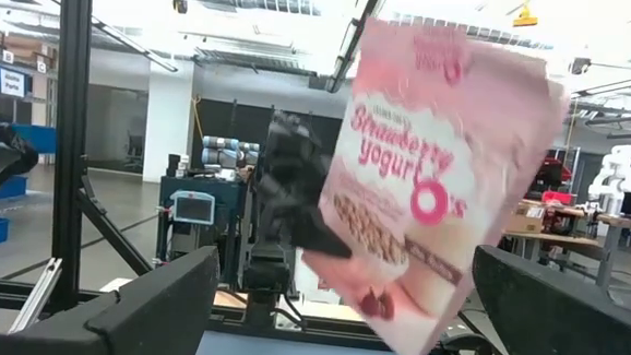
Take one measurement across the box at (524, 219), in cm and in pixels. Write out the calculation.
Physical span ≈ 23.1 cm
Opposite edges: (523, 232), (527, 205)
Span in the image = sqrt((527 - 523)^2 + (232 - 205)^2) = 27 px
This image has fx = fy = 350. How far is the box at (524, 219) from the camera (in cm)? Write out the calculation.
Depth = focal length * physical span / span in the image = 350 * 23.1 / 27 = 299.4 cm
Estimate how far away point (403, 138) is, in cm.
32.3
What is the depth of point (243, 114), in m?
4.856
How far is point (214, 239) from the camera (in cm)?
290.6
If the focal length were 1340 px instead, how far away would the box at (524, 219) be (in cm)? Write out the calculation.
Depth = focal length * physical span / span in the image = 1340 * 23.1 / 27 = 1146.4 cm
